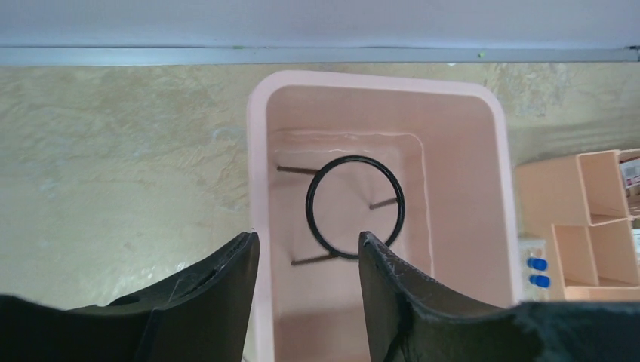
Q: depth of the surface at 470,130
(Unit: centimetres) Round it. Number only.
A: 30
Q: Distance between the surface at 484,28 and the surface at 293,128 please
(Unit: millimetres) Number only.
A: 296
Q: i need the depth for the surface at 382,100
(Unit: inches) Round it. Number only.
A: 11
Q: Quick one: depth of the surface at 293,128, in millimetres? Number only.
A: 322
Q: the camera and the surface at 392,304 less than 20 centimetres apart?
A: Yes
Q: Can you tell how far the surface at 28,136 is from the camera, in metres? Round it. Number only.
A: 0.31
